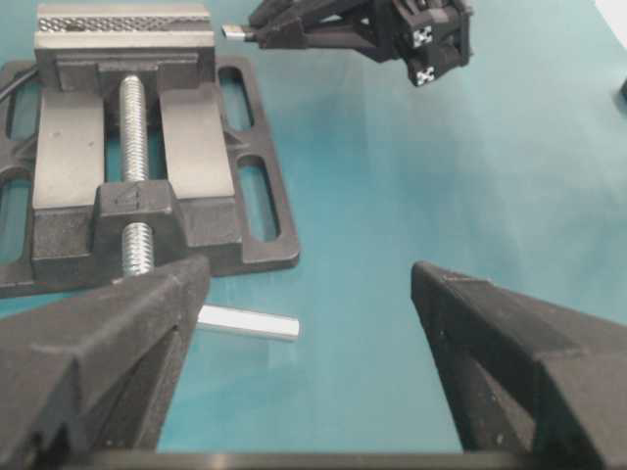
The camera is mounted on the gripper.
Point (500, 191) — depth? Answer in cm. 40.6 centimetres.
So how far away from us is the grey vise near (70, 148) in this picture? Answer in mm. 340 millimetres.
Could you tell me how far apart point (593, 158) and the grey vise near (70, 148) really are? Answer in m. 0.348 metres.
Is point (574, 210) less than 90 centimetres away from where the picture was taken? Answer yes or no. Yes.
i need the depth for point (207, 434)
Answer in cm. 27.8 centimetres.
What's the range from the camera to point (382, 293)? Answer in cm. 34.1 centimetres.
